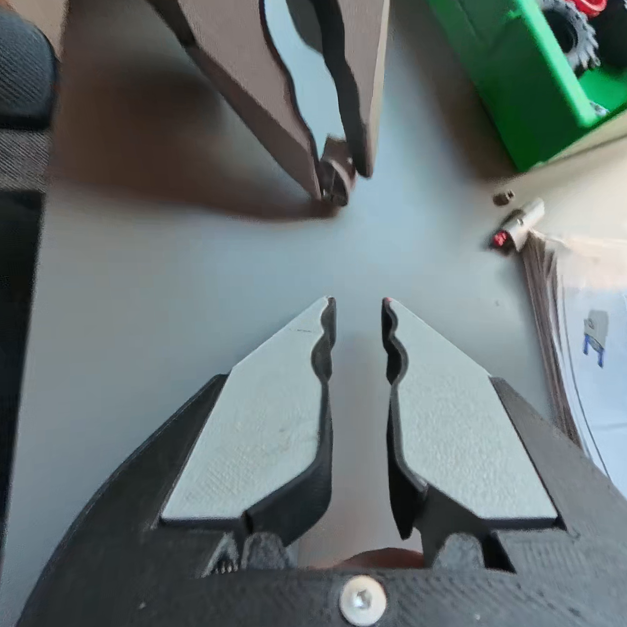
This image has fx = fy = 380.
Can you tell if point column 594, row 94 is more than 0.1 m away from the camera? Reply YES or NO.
YES

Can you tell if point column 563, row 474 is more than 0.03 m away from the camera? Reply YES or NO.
YES

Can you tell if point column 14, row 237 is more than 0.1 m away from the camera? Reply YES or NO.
YES

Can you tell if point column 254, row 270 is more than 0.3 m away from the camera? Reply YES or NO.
NO

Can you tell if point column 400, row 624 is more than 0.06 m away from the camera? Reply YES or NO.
NO

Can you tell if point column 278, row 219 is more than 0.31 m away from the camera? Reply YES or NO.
NO

